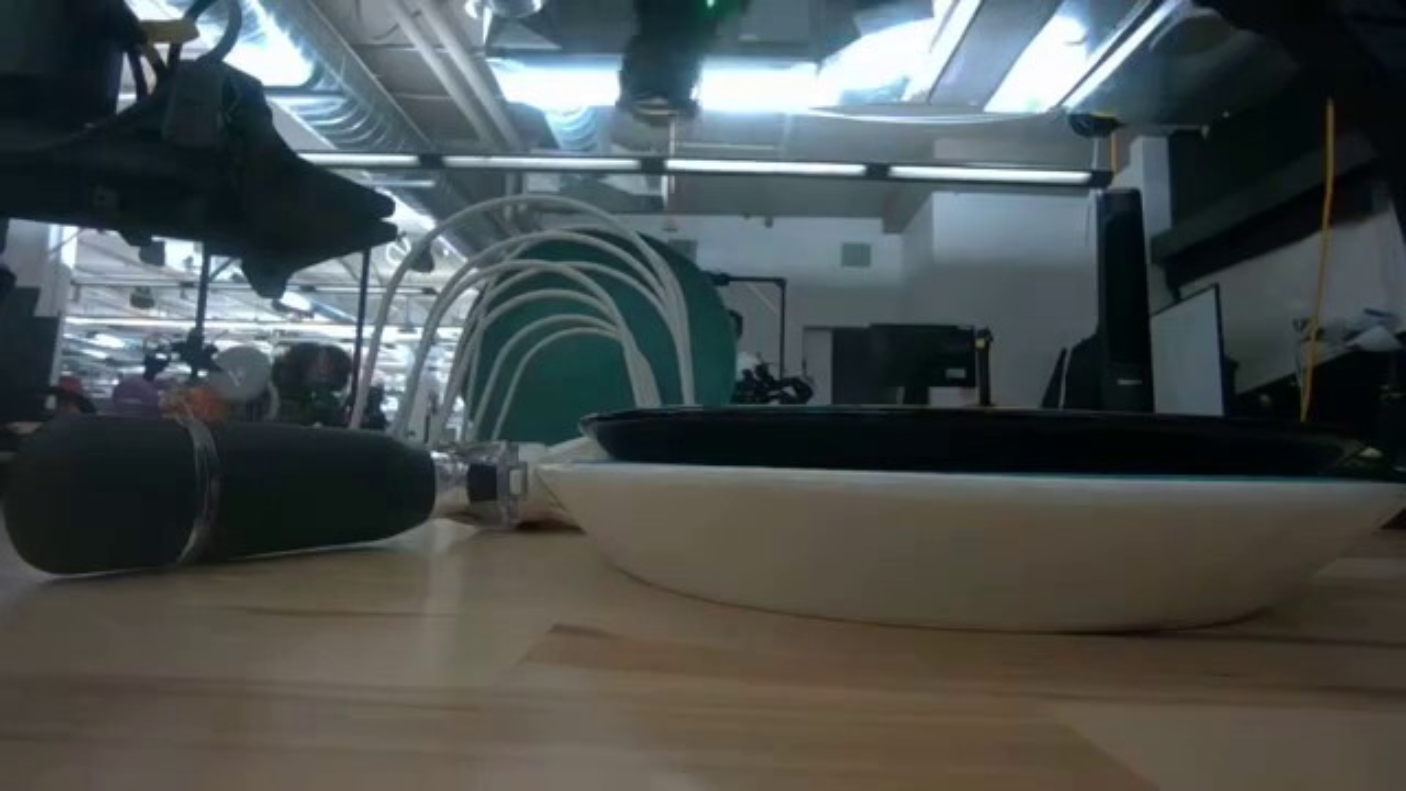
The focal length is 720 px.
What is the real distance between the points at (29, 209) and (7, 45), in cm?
8.6
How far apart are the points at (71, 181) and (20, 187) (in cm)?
2.5
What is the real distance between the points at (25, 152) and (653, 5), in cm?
38.7
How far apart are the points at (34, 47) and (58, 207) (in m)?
0.085
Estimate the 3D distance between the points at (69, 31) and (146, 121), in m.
0.057
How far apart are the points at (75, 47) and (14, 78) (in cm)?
3.4
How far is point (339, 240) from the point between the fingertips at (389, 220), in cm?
3.6
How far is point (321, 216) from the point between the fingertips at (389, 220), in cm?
4.6
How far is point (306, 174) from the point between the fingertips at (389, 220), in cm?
5.3
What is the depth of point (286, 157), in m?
0.416
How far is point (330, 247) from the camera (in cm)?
46.2
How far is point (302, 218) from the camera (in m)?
0.417
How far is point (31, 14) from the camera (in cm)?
38.7
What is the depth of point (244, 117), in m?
0.450
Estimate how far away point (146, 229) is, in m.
0.415
